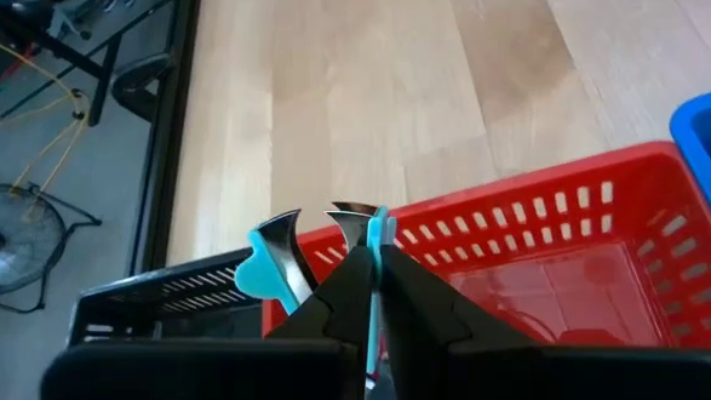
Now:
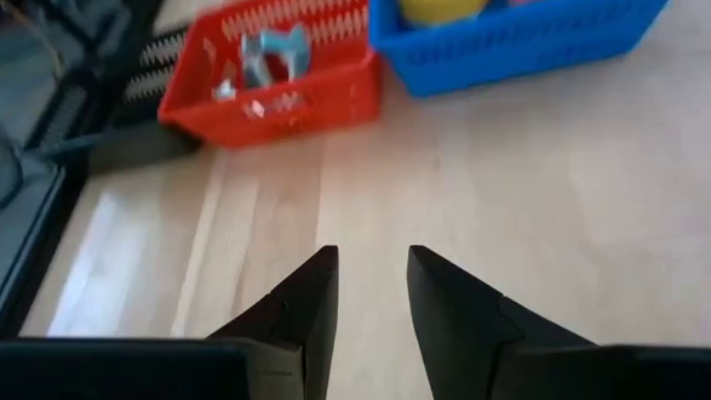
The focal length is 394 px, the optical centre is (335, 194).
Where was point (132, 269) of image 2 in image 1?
out of view
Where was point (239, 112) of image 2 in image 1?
out of view
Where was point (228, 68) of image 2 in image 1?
hidden
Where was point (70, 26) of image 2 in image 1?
[78, 60]
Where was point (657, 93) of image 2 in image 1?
out of view
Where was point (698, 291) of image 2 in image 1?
out of view
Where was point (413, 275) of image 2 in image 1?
on the gripper
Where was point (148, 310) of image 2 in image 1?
out of view
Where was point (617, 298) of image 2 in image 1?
out of view
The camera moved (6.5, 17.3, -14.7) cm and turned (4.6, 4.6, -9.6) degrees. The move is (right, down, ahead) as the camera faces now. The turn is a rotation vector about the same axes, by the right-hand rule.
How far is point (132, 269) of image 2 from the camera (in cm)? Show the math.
Match in image 1: out of view, so can't triangulate
Estimated depth: about 27.8 cm
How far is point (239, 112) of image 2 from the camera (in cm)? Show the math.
Match in image 1: out of view, so can't triangulate
Estimated depth: about 25.5 cm
